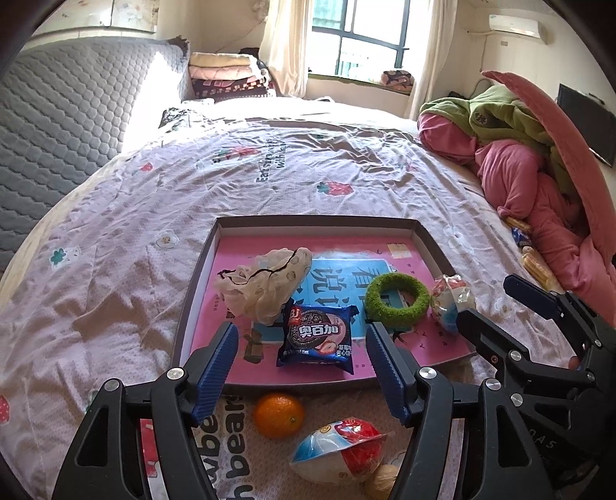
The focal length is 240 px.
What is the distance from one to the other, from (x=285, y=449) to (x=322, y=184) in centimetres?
43.9

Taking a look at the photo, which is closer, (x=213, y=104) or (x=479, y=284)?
(x=479, y=284)

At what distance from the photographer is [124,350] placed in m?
0.189

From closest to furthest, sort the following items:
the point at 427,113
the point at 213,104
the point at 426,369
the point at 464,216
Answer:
the point at 426,369 < the point at 464,216 < the point at 427,113 < the point at 213,104

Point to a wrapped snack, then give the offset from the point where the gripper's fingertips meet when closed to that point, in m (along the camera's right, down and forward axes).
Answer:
(449, 300), offset (0.145, 0.002, 0.074)

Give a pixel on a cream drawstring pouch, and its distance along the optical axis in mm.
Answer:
(266, 284), 209 mm

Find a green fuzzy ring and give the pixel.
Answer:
(397, 298)

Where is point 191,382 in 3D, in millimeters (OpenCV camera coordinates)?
(-40, 42, 69)

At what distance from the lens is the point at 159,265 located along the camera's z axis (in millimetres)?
270

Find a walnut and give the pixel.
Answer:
(381, 479)

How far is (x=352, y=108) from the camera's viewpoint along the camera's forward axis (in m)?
1.283

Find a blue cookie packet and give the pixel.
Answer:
(318,339)

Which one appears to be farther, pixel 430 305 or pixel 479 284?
pixel 479 284

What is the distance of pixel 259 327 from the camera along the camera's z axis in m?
0.229

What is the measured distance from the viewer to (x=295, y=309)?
0.213 m

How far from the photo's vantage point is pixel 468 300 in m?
0.195

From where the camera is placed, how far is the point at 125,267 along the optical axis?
25.0 centimetres

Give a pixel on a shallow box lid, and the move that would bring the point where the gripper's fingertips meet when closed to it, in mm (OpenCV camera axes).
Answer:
(200, 276), offset (-117, -20, 120)

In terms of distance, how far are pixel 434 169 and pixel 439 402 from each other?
2.270ft

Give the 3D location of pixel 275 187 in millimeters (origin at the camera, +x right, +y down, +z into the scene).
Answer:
(-55, -145, 433)

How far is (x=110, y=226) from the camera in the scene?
31.1 centimetres

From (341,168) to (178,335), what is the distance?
1.585 ft

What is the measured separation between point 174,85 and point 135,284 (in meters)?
1.430
